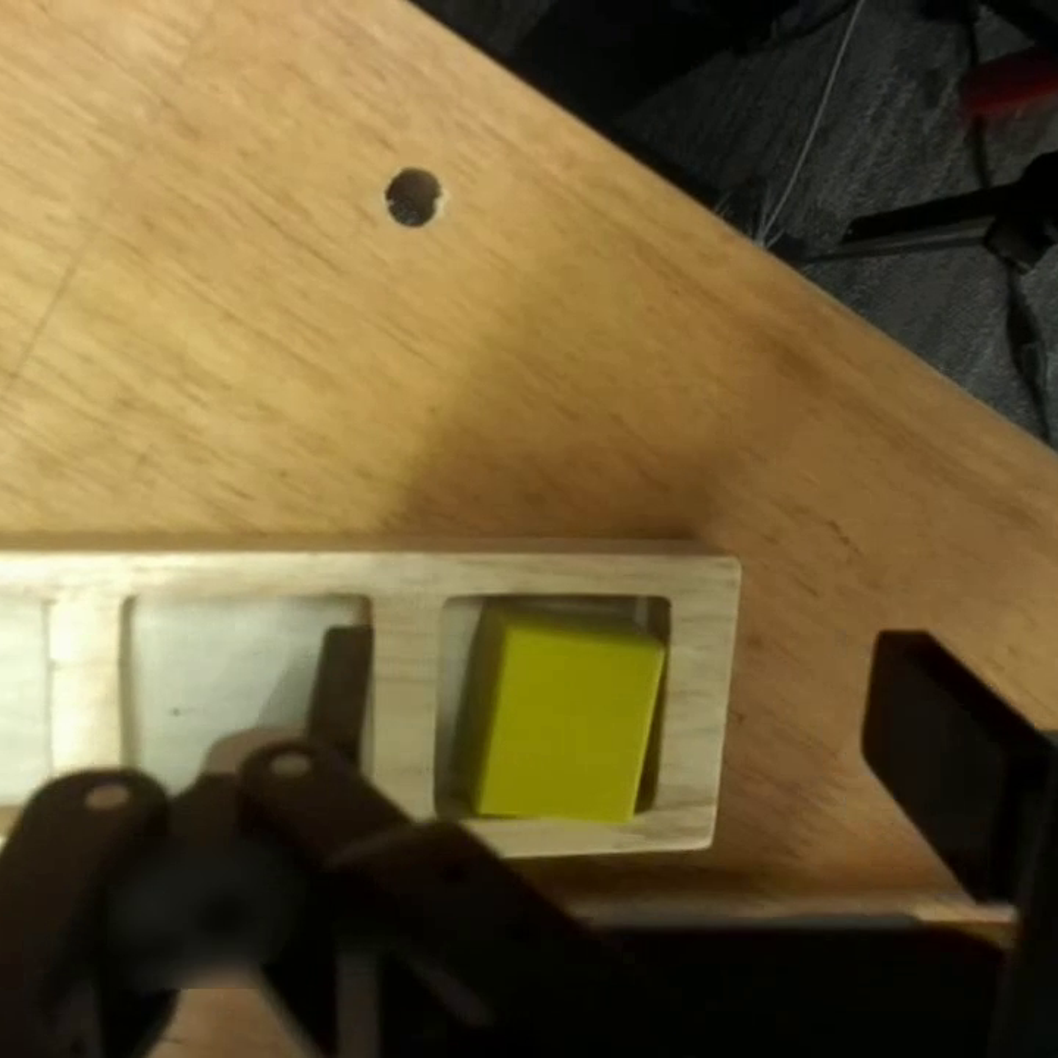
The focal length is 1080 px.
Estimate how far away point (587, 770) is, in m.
0.177
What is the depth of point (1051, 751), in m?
0.124
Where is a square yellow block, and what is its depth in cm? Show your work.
Location: (563, 670)
Opposite edges: (548, 817), (573, 617)
Apparent span = sqrt((573 - 548)^2 + (817 - 617)^2) = 202 px
Actual span: about 3.3 cm
Depth = focal length * actual span / apparent span = 1080 * 3.3 / 202 = 17.6 cm
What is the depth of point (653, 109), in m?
1.044
